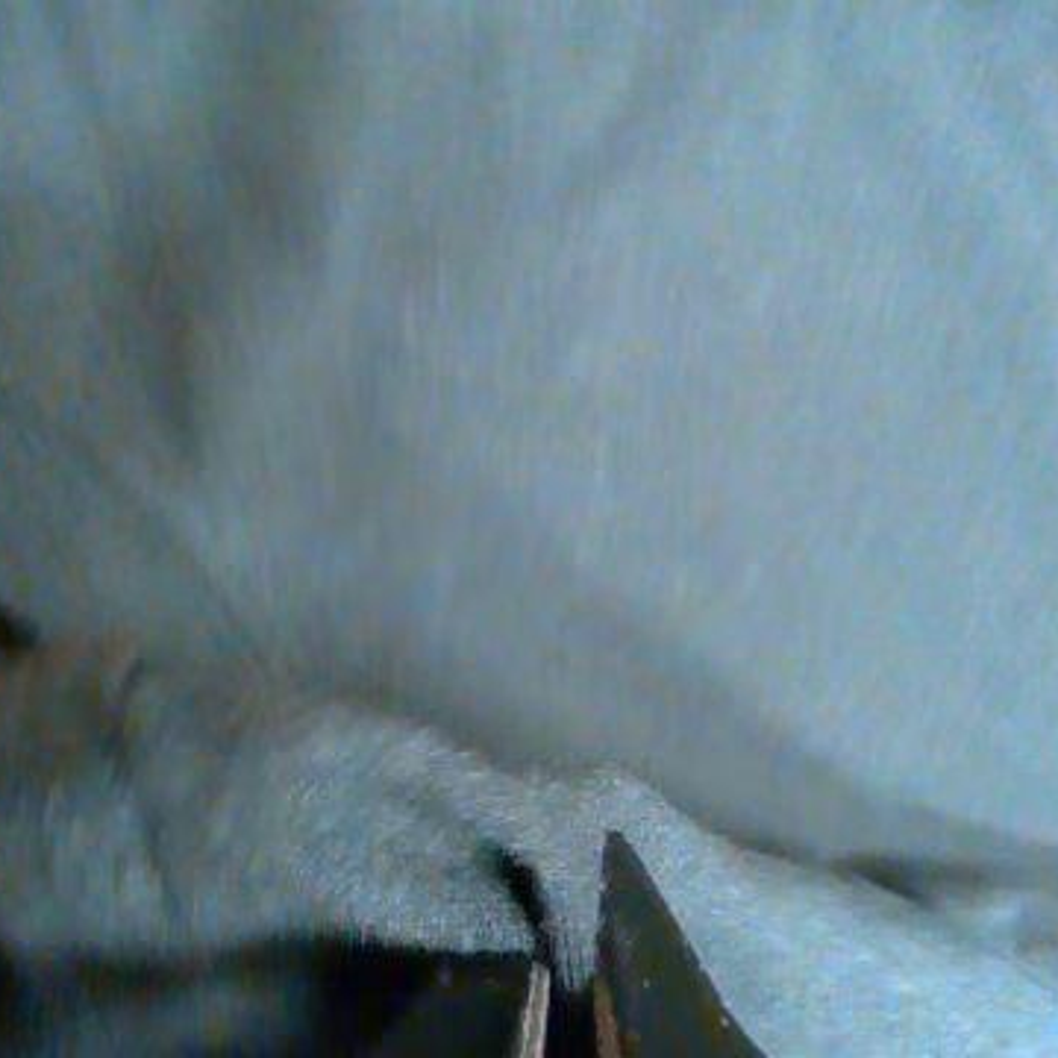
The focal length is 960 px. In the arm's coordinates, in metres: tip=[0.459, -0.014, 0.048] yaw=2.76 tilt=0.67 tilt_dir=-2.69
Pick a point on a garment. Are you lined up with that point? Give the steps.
Garment: pixel (762, 392)
Where the gripper would land if it went straight down: (393, 759)
Gap right in the picture ≈ 0.068 m
Gap up in the picture ≈ 0.061 m
Picture right, in the arm's axes = (cos(yaw), sin(yaw)) = (cos(2.76), sin(2.76)) = (-0.928, 0.372)
Picture up, in the arm's axes = (-sin(yaw), cos(yaw)) = (-0.372, -0.928)
Move = gap right · picture right + gap up · picture up = 0.068 · (-0.928, 0.372) + 0.061 · (-0.372, -0.928) = (-0.086, -0.031) m
Target = tip + move = (0.459, -0.014) + (-0.086, -0.031) = (0.373, -0.045) m
Distance to move = √((-0.086)² + (-0.031)²) = 0.091 m
Lined up (within 0.02 m)? 0.091 ≥ 0.02, so no
